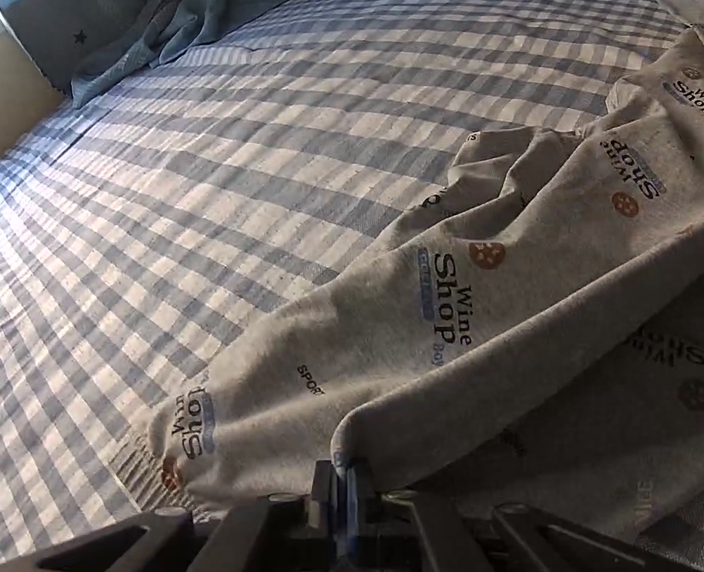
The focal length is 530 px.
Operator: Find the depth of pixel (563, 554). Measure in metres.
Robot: 0.074 m
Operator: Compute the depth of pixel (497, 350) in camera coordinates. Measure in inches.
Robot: 6.2 in
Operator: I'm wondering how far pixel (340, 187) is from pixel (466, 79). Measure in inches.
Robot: 6.8 in
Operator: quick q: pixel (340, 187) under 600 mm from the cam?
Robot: Yes
